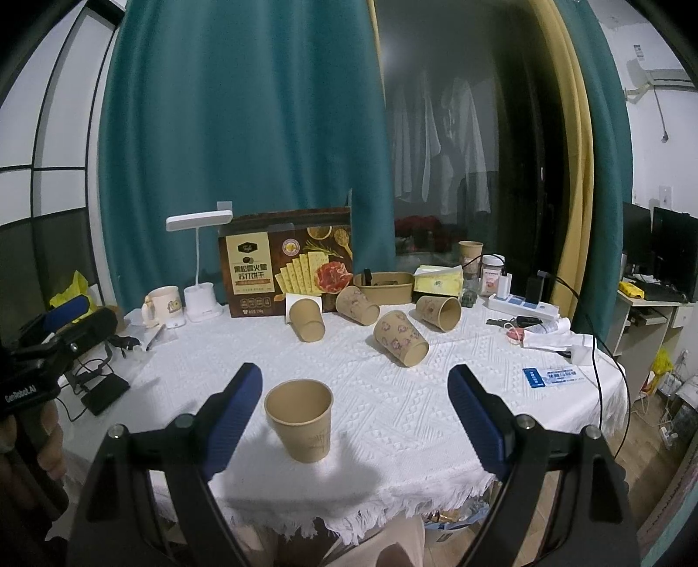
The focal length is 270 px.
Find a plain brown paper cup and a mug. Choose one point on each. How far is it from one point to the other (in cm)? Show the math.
Plain brown paper cup: at (352, 304), depth ≈ 59.9 cm
Mug: at (161, 308), depth ≈ 59.1 cm
Difference across the image ≈ 52.1 cm
Depth difference = 59.9 - 59.1 = 0.8 cm
Total distance = sqrt(difference across the image^2 + depth difference^2) = sqrt(52.1^2 + 0.8^2) = 52.1 cm
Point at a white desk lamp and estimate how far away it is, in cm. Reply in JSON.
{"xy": [202, 305], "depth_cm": 65.9}
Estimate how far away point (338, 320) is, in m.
0.634
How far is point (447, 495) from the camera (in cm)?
24.6
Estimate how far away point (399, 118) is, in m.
0.995
